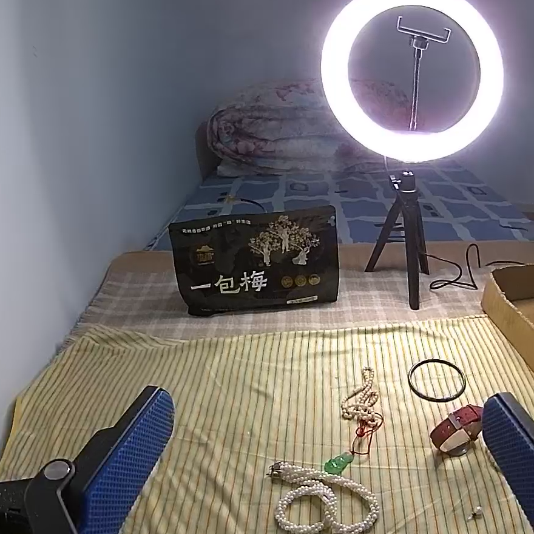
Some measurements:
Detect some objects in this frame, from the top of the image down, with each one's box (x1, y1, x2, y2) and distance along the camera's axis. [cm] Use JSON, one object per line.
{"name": "black snack bag", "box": [169, 205, 339, 316], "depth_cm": 53.1}
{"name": "red watch", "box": [430, 405, 482, 456], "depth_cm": 33.7}
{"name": "green jade pendant", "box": [323, 451, 354, 475], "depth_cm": 33.2}

